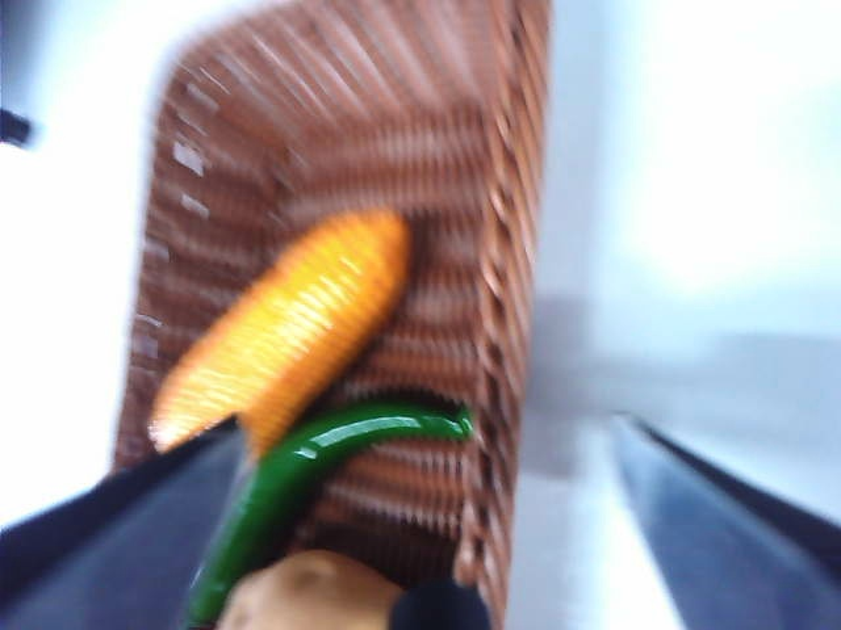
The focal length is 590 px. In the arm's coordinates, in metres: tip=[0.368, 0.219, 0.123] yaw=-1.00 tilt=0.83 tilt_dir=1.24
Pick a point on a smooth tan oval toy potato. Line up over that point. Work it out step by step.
Smooth tan oval toy potato: pixel (308, 595)
Where the gripper would land: (589, 443)
Error right in the image ~ 0.028 m (measured parallel to the ground, though from here the point appears left of the landing spot)
Error up in the image ~ -0.021 m
Image right, in the arm's axes = (cos(yaw), sin(yaw)) = (cos(-1.00), sin(-1.00)) = (0.540, -0.841)
Image up, in the arm's axes = (-sin(yaw), cos(yaw)) = (0.841, 0.540)
Move = error right * image right + error up * image up = 0.028 * (0.540, -0.841) + (-0.021) * (0.841, 0.540) = (-0.003, -0.035) m
Target = tip + move = (0.368, 0.219) + (-0.003, -0.035) = (0.365, 0.184) m
Distance to move = sqrt((-0.003)**2 + (-0.035)**2) = 0.035 m
Lined up to begin with (within 0.02 m)? 0.035 >= 0.02, so no
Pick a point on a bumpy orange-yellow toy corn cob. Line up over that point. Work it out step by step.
Bumpy orange-yellow toy corn cob: pixel (283, 327)
Where the gripper would land: (589, 443)
Error right in the image ~ -0.095 m
Error up in the image ~ 0.042 m
Image right, in the arm's axes = (cos(yaw), sin(yaw)) = (cos(-1.00), sin(-1.00)) = (0.540, -0.841)
Image up, in the arm's axes = (-sin(yaw), cos(yaw)) = (0.841, 0.540)
Move = error right * image right + error up * image up = -0.095 * (0.540, -0.841) + 0.042 * (0.841, 0.540) = (-0.016, 0.103) m
Target = tip + move = (0.368, 0.219) + (-0.016, 0.103) = (0.352, 0.322) m
Distance to move = sqrt((-0.016)**2 + 0.103**2) = 0.104 m
Lined up to begin with (within 0.02 m)? 0.104 >= 0.02, so no
